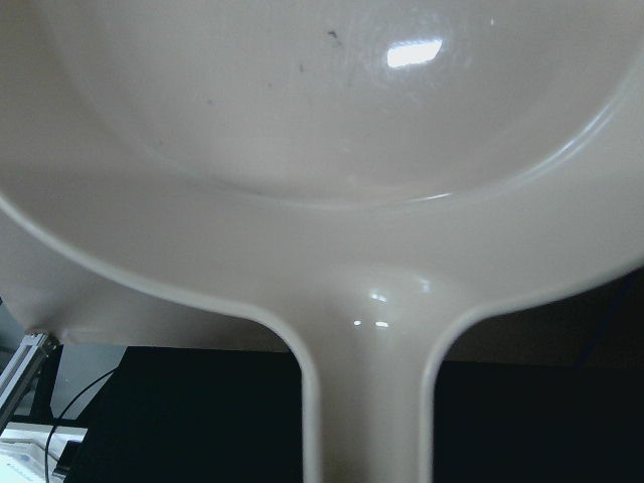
Input: Which would the camera see as farther away: the point at column 197, row 461 or the point at column 131, row 345?
Output: The point at column 131, row 345.
Input: Checking: how far is the point at column 51, row 312 from my camera right now? No need to be exact.
Output: Around 26 inches.
Input: Please verify whether the lens is less than 10 inches from the point at column 58, row 322. (yes/no)
Output: No.
Input: camera to the point at column 496, row 346 distance pls
No need to be exact.
Output: Around 24 inches.
Input: Could you work out the distance between the point at column 58, row 322 and the point at column 131, row 345? No need to be exact.
Output: Around 4 inches.
